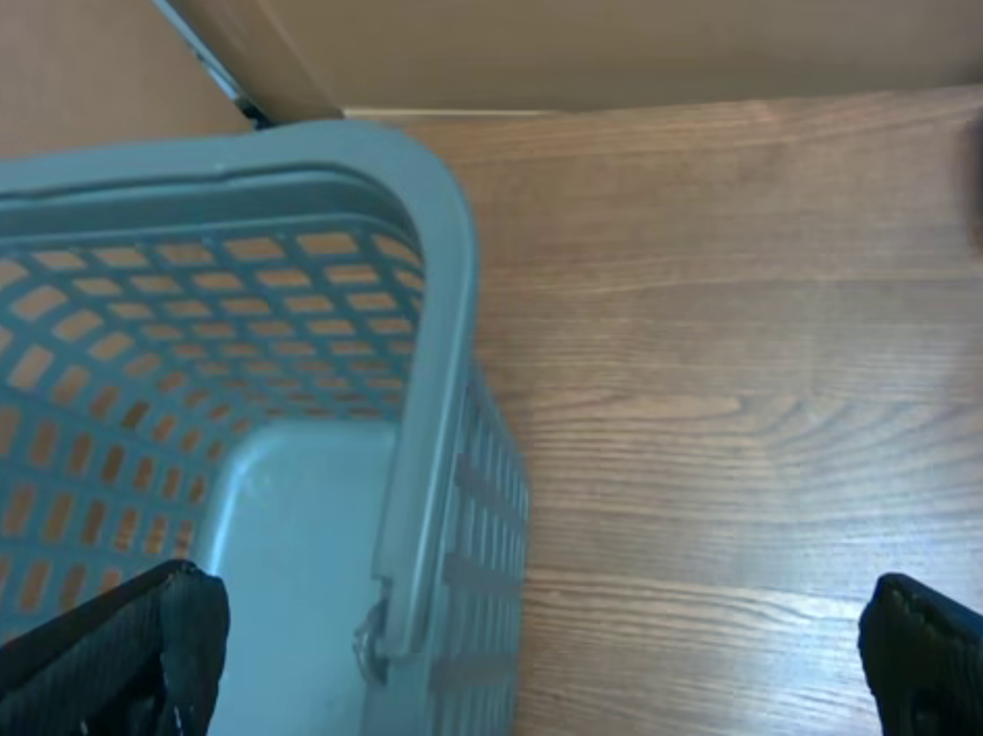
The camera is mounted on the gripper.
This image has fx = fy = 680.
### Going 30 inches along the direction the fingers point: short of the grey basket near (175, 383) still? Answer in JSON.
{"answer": false}

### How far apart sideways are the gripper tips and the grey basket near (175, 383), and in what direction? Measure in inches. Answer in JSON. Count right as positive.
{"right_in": -8.9}

